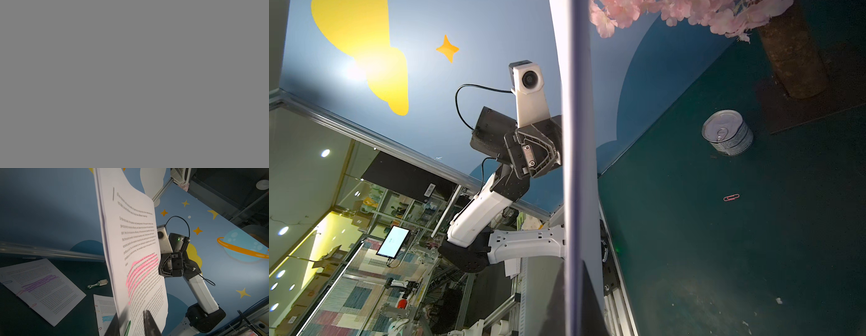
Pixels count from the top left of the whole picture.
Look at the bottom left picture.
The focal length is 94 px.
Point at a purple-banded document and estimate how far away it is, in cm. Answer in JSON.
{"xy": [42, 288], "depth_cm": 40.8}
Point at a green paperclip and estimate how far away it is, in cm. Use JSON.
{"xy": [127, 327], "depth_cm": 10.1}
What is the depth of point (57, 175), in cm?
34.1
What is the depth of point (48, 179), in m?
0.34
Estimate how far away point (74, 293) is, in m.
0.50
